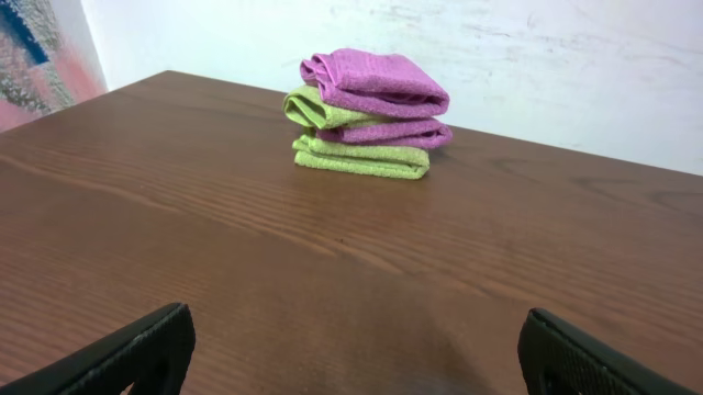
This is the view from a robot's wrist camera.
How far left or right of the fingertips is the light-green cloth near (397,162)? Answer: I'd say 5.0 centimetres right.
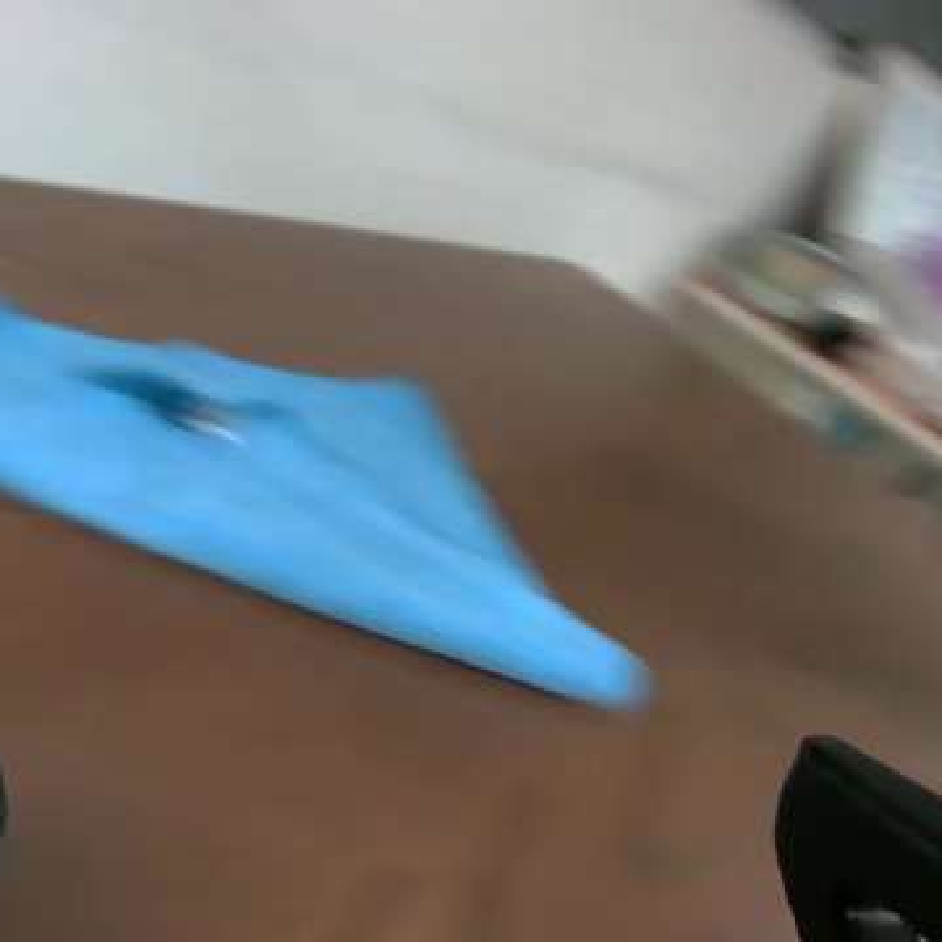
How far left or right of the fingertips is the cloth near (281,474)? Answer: I'd say 5.2 centimetres left.
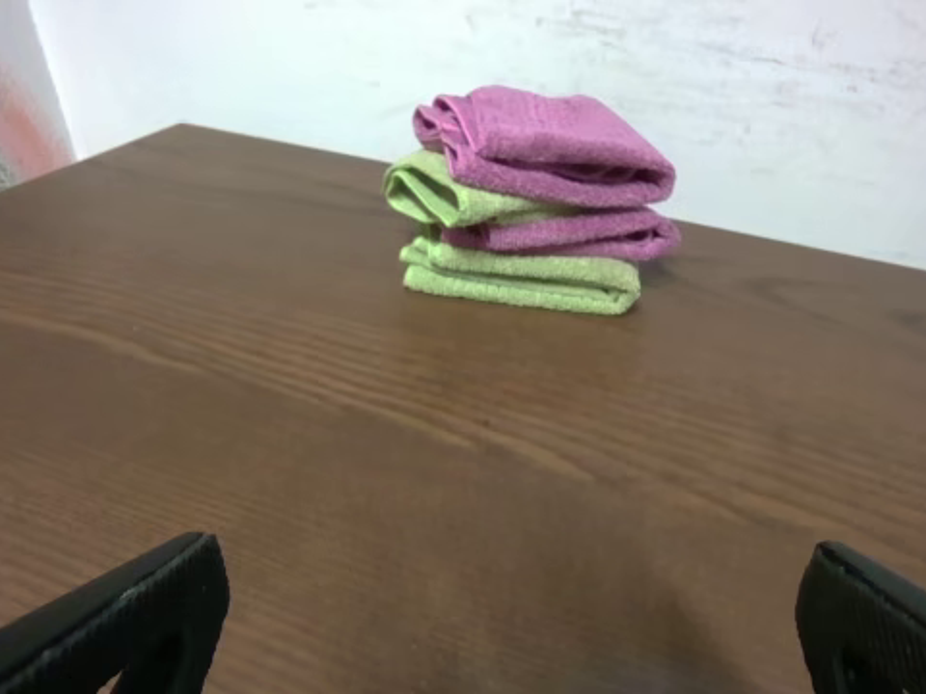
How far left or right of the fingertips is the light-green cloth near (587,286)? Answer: I'd say 5.3 centimetres right.
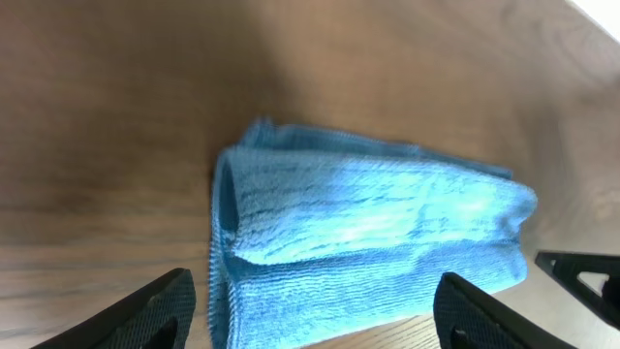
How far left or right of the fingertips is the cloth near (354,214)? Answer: I'd say 2.4 centimetres right.
